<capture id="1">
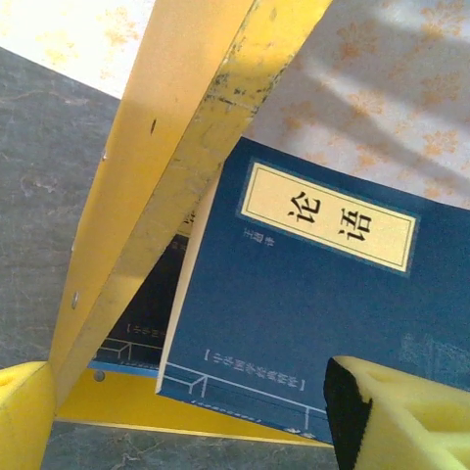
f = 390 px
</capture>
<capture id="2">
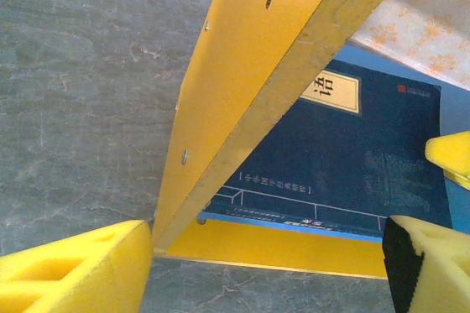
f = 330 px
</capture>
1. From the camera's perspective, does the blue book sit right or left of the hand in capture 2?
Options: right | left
right
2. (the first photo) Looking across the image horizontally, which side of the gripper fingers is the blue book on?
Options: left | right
right
